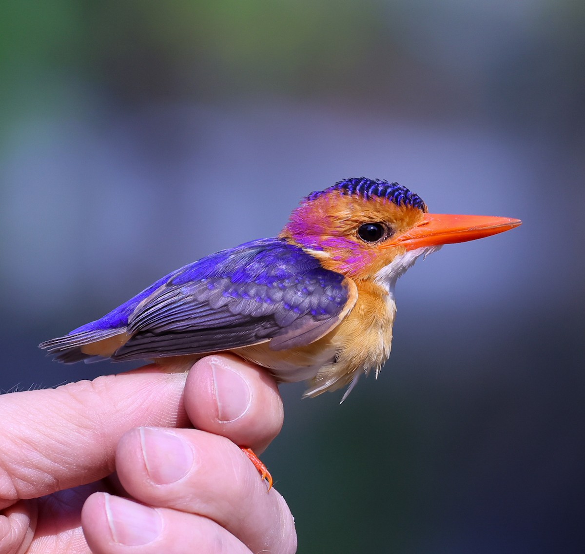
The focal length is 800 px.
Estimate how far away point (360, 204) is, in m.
0.176
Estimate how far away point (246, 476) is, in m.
0.165
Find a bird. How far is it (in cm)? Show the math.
Pixel: (288, 293)
Edges: (56, 359), (516, 219)
Size in pixels = sqrt((516 - 56)^2 + (359 - 219)^2) = 481 px
Real size ≈ 10.2 cm
Depth = focal length * real size / size in pixels = 800 * 10.2 / 481 = 17.0 cm
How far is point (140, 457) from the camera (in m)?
0.157
